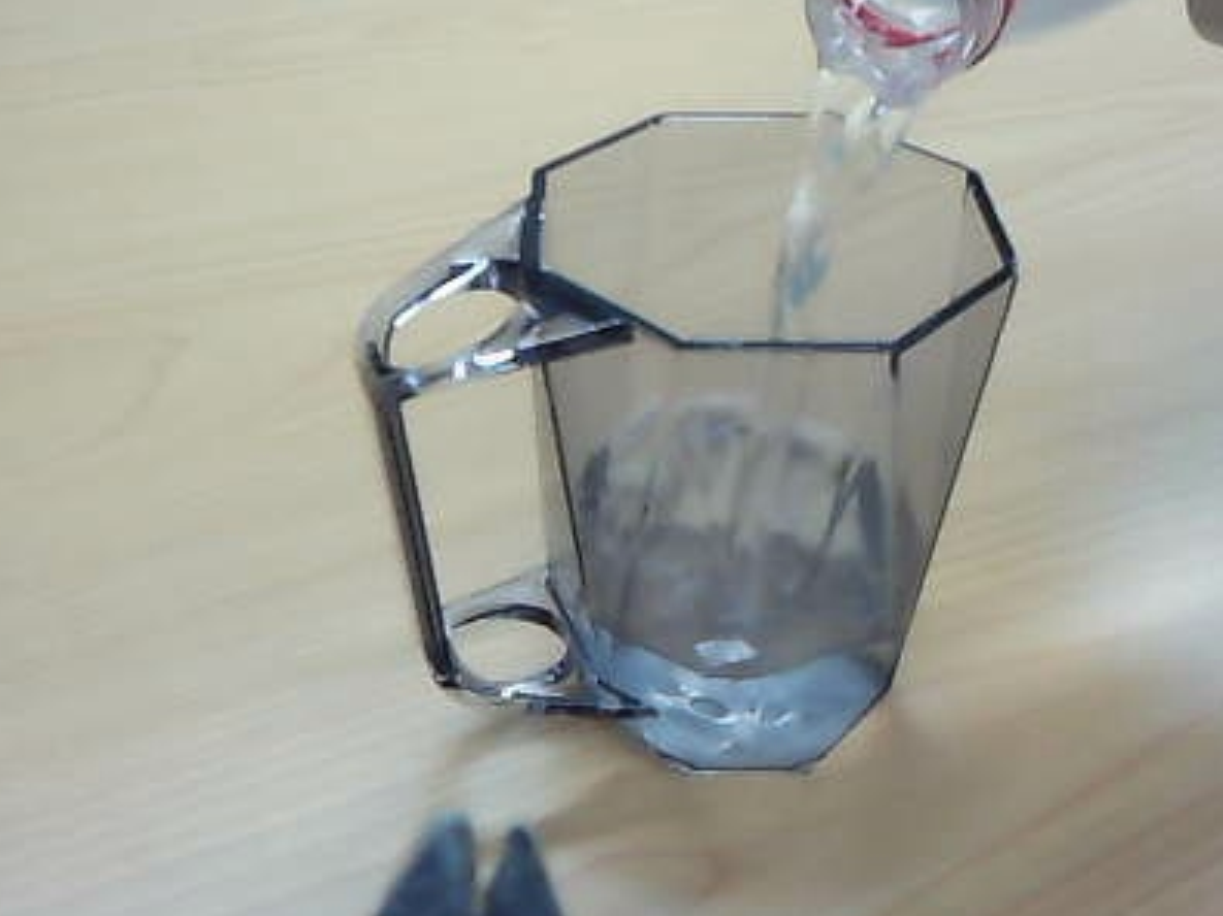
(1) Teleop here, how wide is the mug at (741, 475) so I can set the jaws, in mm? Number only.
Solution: 100
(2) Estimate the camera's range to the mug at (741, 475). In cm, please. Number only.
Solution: 21.7
